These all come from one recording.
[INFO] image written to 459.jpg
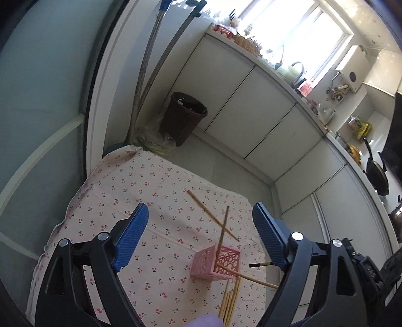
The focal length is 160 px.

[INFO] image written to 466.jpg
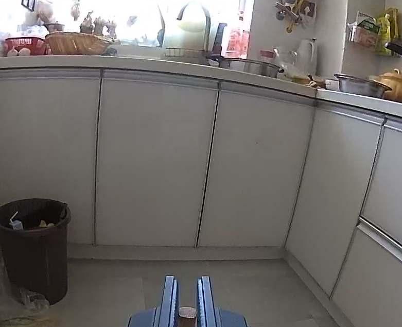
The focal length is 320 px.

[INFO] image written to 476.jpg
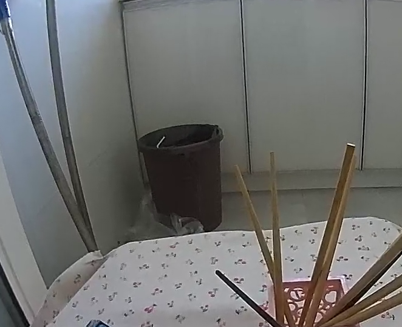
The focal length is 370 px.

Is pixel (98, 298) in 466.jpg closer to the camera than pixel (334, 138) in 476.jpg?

yes

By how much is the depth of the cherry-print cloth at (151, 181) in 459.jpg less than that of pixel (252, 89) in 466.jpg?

68.5 centimetres

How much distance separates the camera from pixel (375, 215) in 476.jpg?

about 112.4 centimetres

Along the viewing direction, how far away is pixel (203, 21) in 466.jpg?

about 140.3 centimetres

